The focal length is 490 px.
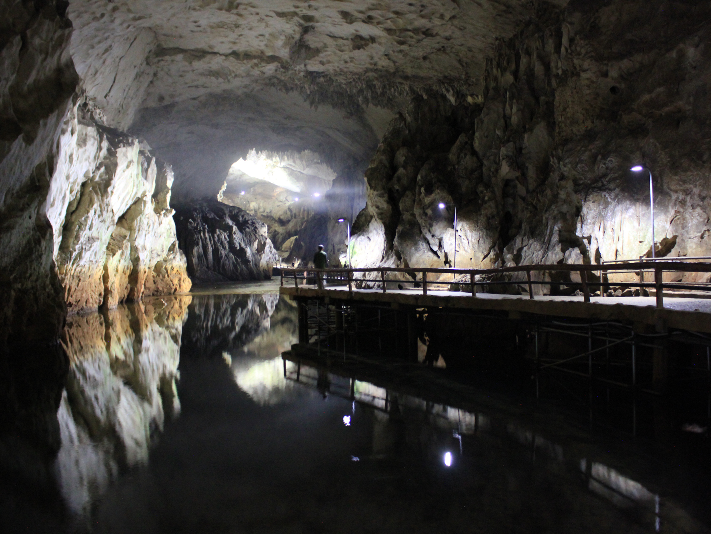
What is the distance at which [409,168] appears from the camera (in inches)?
767

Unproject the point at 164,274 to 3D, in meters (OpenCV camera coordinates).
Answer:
(-10.55, 0.42, 27.15)

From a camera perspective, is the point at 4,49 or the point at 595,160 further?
the point at 595,160

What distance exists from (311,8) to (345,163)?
14961mm

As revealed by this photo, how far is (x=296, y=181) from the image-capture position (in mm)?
40731

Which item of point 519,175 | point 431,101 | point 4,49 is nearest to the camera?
point 4,49

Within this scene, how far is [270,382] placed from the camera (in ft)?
30.4

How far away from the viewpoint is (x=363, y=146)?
26.3 m

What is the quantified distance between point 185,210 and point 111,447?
3217 cm

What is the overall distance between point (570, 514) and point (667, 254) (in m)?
7.09

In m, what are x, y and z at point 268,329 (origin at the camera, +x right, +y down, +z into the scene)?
(-2.89, 2.06, 16.36)

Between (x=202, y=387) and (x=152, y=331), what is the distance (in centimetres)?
699

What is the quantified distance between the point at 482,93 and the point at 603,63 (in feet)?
22.2

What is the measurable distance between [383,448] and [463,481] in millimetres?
1193

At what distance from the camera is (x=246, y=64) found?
62.7ft

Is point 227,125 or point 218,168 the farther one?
point 218,168

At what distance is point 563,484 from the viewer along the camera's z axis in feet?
16.1

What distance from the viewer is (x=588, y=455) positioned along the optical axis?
559 cm

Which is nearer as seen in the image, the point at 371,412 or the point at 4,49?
the point at 371,412

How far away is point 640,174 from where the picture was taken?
10.3 m

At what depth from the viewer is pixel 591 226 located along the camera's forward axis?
1118 centimetres

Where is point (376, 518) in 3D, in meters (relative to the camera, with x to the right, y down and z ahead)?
(0.18, 2.19, 4.30)

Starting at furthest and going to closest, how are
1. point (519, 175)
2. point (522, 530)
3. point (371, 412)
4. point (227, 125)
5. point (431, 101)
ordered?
point (227, 125) → point (431, 101) → point (519, 175) → point (371, 412) → point (522, 530)
